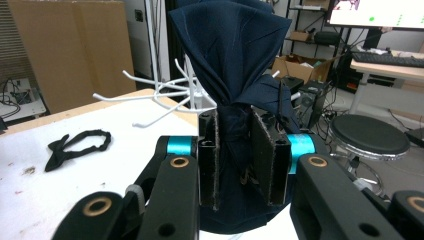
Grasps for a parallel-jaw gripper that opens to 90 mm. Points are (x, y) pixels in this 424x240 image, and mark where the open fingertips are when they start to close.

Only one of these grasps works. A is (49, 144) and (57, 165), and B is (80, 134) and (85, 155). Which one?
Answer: B

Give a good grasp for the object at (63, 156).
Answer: [[70, 137], [79, 157]]

